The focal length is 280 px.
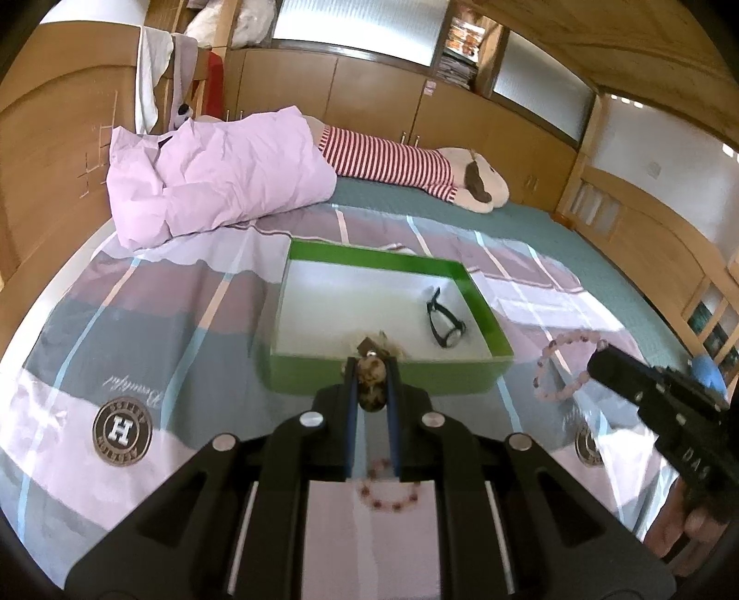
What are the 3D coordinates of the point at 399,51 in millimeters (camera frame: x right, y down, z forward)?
(130, -1057, 903)

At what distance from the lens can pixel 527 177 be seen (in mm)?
1293

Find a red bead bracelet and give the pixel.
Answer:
[390,494]

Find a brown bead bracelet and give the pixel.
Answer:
(372, 383)

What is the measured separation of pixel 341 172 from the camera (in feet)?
3.018

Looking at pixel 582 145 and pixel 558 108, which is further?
pixel 582 145

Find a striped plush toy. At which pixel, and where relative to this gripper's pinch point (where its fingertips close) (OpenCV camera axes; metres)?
[407,162], offset (0.137, -0.514, 0.825)

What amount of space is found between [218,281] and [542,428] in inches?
20.27

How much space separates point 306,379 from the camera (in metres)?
0.267

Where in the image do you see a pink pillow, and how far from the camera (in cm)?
(217,171), 46.8 cm

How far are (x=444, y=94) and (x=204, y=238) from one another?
1129 millimetres

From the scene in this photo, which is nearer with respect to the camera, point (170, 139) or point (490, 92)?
point (170, 139)

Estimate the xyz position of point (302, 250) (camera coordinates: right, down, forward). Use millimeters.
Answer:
(-96, -61, 399)

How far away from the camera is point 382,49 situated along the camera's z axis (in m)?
0.887

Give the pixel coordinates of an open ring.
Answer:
(568, 365)

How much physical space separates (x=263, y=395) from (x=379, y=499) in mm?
159

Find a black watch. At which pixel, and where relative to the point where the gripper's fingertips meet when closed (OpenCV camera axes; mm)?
(444, 323), offset (115, 12, 298)

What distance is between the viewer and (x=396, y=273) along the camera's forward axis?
44.6 cm

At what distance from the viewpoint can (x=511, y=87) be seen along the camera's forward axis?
999 mm

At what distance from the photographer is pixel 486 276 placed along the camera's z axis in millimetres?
595

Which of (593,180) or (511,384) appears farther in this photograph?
(593,180)

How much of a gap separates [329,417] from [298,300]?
322mm

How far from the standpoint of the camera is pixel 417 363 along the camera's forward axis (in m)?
0.269
